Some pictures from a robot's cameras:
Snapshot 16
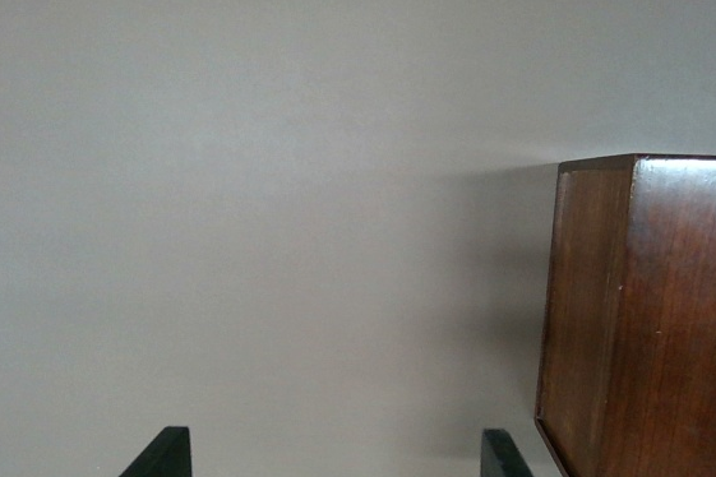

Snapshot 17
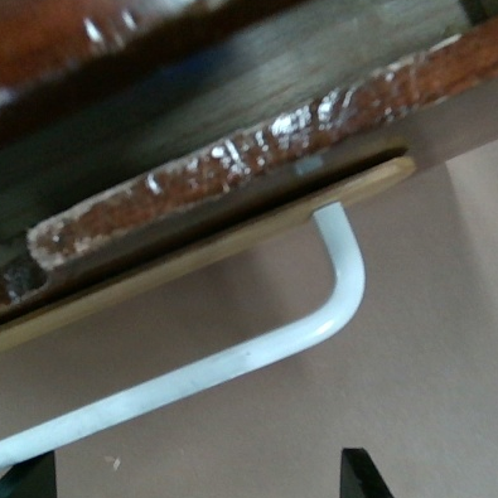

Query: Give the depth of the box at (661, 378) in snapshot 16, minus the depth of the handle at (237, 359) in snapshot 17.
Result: 0.313m.
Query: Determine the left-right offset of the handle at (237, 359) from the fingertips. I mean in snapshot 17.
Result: Right 0.013m.
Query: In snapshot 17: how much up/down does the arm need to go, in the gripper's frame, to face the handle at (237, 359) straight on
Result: Up 0.048m.
